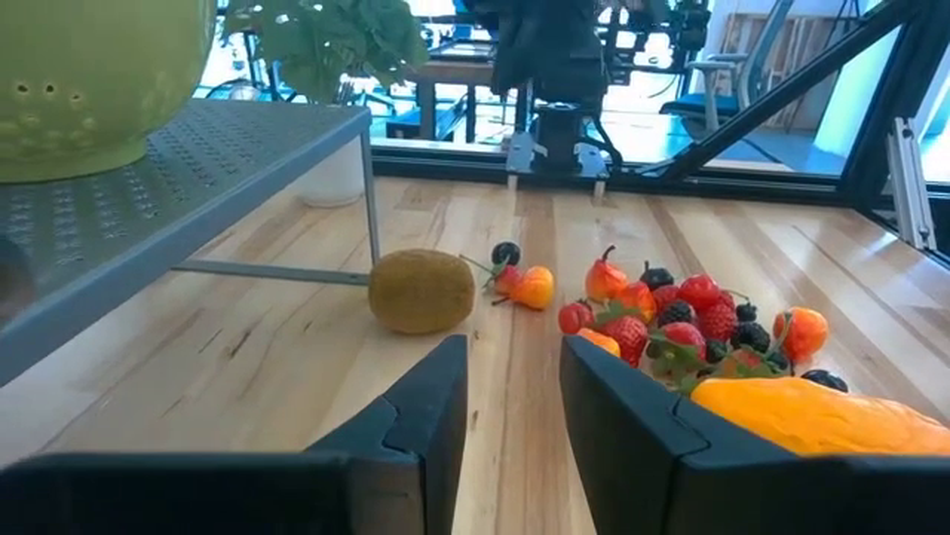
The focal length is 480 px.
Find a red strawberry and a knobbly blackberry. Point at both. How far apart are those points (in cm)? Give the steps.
Red strawberry: at (717, 320), depth ≈ 32.8 cm
Knobbly blackberry: at (750, 335), depth ≈ 31.6 cm
Offset across the image ≈ 1.8 cm
Depth offset = 32.8 - 31.6 = 1.2 cm
Distance = √(offset across the image² + depth offset²) = √(1.8² + 1.2²) = 2.2 cm
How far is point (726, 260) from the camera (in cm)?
44.2
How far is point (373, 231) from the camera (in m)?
0.369
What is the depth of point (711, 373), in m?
0.287
